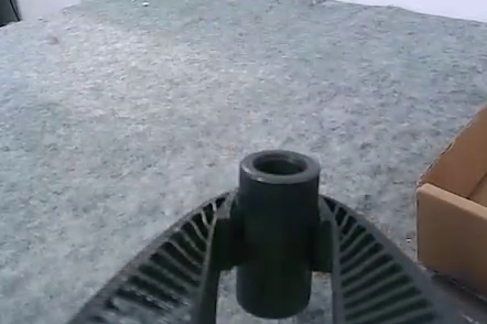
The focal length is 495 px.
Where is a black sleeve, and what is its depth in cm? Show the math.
Pixel: (275, 234)
Endpoints: (274, 150), (276, 317)
Size in the image = √((276 - 274)² + (317 - 150)²) = 167 px
Real size ≈ 3.9 cm
Depth = focal length · real size / size in the image = 495 · 3.9 / 167 = 11.6 cm
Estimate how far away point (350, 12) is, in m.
0.499
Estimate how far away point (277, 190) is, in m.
0.108
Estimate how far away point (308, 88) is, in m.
0.360
